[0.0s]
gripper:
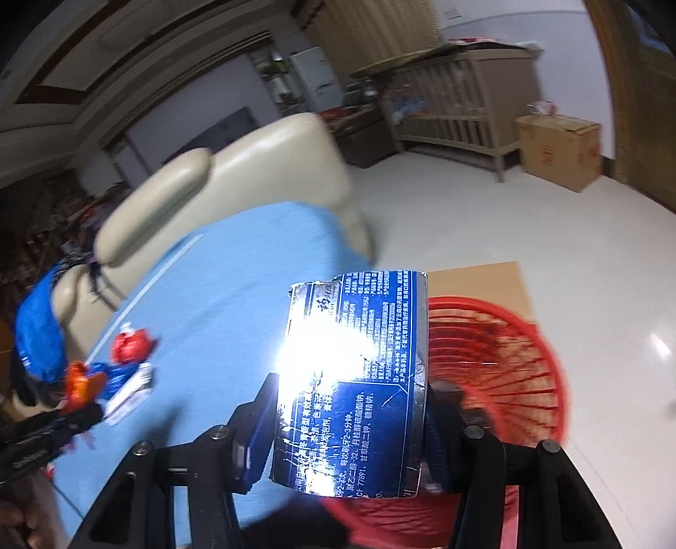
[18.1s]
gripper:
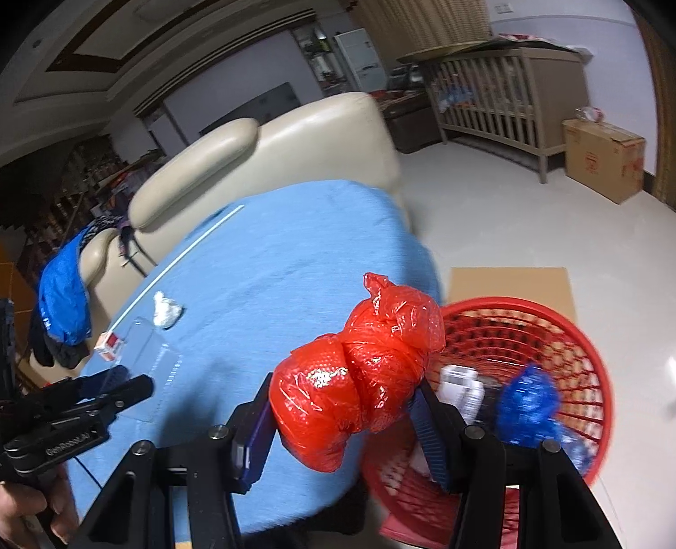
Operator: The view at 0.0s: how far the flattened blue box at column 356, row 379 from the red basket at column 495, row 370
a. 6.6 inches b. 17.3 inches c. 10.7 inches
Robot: c.
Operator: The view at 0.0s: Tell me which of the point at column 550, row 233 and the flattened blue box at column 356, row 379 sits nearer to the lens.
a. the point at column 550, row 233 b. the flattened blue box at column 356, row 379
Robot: b.
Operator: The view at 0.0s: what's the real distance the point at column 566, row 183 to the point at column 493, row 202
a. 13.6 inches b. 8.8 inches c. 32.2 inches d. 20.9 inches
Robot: d.
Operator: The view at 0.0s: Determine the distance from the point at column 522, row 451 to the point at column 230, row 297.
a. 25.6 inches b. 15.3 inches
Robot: b.
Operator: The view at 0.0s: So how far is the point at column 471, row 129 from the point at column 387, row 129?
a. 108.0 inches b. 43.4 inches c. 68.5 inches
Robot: b.
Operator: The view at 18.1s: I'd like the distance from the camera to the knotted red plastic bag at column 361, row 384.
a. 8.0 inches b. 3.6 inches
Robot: b.
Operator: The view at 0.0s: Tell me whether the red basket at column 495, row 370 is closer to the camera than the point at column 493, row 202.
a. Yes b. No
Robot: a.
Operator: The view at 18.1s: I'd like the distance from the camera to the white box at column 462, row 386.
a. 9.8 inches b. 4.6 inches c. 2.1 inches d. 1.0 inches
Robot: a.
